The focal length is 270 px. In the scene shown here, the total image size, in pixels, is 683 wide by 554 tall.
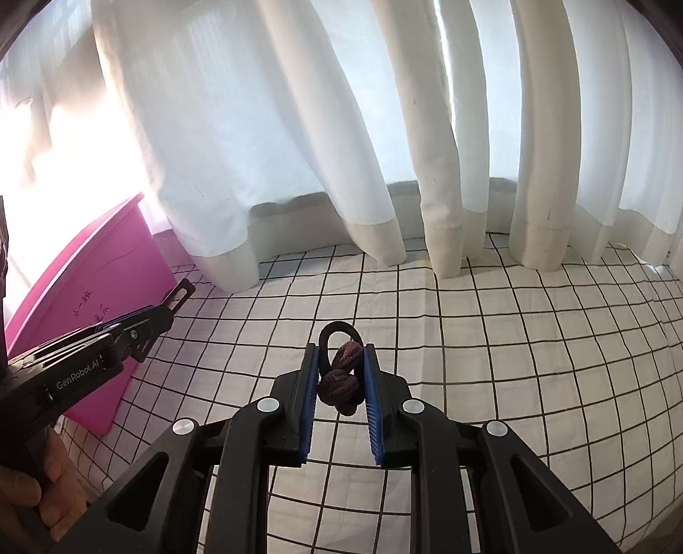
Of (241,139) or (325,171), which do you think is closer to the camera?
(325,171)

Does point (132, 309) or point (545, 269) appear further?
point (132, 309)

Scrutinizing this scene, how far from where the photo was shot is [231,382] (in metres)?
0.27

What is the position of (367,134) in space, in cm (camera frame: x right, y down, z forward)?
(2.6, -14.0, 24.3)

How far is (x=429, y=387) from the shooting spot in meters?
0.22

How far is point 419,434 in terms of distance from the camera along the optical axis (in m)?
0.07

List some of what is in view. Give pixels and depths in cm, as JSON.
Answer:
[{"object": "pink bin", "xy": [111, 299], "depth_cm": 27.1}, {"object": "dark purple knot", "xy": [340, 379], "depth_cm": 10.4}]

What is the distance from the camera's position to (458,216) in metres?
0.27

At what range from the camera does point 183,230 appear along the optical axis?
32.4 centimetres

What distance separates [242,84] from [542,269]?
45.2 centimetres

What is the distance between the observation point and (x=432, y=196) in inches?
10.15

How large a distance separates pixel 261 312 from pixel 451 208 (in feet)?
0.84

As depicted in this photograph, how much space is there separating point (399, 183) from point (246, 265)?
23.7cm

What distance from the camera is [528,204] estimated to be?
24.7 cm

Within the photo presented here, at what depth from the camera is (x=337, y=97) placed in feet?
0.71

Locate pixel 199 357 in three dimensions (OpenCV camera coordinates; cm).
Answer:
(-18.0, 10.1, 30.5)

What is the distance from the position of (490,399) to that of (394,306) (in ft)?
0.48
